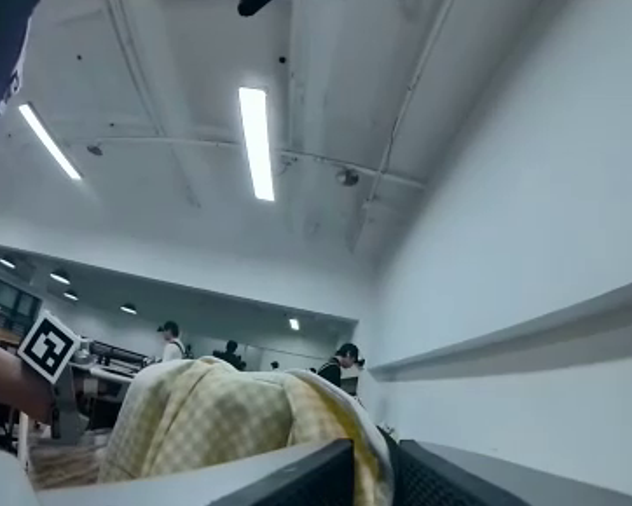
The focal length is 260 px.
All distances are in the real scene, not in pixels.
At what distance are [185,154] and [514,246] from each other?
352.0 cm

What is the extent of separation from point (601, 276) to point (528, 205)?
1.577ft

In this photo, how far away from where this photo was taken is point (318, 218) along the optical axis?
369.1cm

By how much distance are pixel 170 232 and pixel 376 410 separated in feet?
12.74

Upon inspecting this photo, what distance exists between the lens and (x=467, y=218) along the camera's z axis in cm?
136.8

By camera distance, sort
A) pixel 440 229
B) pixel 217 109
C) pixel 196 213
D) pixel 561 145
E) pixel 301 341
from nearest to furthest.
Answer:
pixel 561 145 < pixel 440 229 < pixel 217 109 < pixel 196 213 < pixel 301 341

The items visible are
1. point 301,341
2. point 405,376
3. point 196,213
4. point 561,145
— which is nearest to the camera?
point 561,145

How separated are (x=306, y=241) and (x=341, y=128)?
1.90 m

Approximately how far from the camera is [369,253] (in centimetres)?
380.9

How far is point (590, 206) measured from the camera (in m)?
0.53

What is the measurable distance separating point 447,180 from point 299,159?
1506 millimetres

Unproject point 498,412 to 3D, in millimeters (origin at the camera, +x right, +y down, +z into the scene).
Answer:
(779, 681, 822)

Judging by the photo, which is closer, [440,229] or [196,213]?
[440,229]

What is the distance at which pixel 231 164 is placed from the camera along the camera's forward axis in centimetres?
323.7

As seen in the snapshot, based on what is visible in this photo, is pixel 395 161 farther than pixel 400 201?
No

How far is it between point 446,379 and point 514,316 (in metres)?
0.83

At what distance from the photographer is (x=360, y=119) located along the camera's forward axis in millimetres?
2249

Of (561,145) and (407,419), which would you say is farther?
(407,419)

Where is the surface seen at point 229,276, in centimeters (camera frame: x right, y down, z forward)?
(-121.4, 30.3, 376.6)

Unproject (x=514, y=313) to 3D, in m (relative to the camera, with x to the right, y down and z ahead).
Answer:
(0.734, 0.200, 0.786)

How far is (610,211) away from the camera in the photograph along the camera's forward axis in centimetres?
45.8

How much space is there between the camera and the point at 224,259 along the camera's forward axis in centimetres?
387.5

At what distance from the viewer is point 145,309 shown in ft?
16.84
